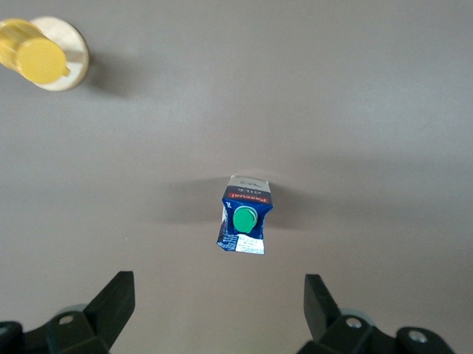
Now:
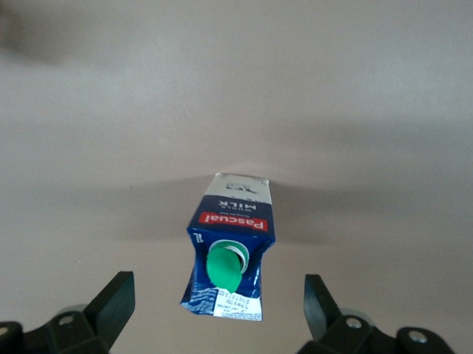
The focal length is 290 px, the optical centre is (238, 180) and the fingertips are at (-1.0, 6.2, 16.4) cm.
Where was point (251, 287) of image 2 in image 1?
[258, 233]
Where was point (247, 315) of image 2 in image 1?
[255, 250]
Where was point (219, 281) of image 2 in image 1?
[240, 227]
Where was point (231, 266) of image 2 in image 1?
[247, 219]
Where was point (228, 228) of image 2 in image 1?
[245, 200]
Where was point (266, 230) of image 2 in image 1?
[267, 202]
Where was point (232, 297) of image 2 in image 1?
[247, 240]
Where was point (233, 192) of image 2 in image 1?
[245, 185]
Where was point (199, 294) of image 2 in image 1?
[228, 237]
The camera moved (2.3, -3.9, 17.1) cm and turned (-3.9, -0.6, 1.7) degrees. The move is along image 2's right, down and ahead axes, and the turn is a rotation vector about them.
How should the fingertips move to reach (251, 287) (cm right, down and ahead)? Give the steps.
Same point in image 1: (258, 233)
Lens distortion: small
Without the rotation = (258, 233) rotated by (3.9, 0.6, -1.7) degrees = (262, 212)
Shift in y = 212 - 287 = -75 px
Pixels from centre = 212 - 180 = 32 px
Depth = (focal length × move down - pixels from centre × move ahead) / shift = (290 × (-3.9) - 32 × 17.1) / (-75) = (-1131 - 547.2) / (-75) = -1678.2 / (-75) = 22.4 cm
Right of the camera = (x - centre x) × depth / focal length = (251 - 238) × 22.4 / 290 = 1.0 cm
Down from the camera = (y - centre y) × depth / focal length = (287 - 180) × 22.4 / 290 = 8.3 cm
From the fingertips = (right, down, depth) - fingertips = (1.0, 8.3, 22.4) - (-1.0, 6.2, 16.4) = (2.0, 2.1, 6.0) cm
Would the fingertips close on that exact spot? no
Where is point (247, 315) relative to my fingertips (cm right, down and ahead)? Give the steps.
Same point in image 1: (255, 250)
Lens distortion: small
Without the rotation = (255, 250) rotated by (3.9, 0.6, -1.7) degrees = (260, 229)
Shift in y = 229 - 315 = -86 px
Pixels from centre = 229 - 180 = 49 px
Depth = (focal length × move down - pixels from centre × move ahead) / shift = (290 × (-3.9) - 49 × 17.1) / (-86) = (-1131 - 837.9) / (-86) = -1968.9 / (-86) = 22.9 cm
Right of the camera = (x - centre x) × depth / focal length = (247 - 238) × 22.9 / 290 = 0.7 cm
Down from the camera = (y - centre y) × depth / focal length = (315 - 180) × 22.9 / 290 = 10.7 cm
From the fingertips = (right, down, depth) - fingertips = (0.7, 10.7, 22.9) - (-1.0, 6.2, 16.4) = (1.7, 4.5, 6.5) cm
Would the fingertips close on that exact spot? no
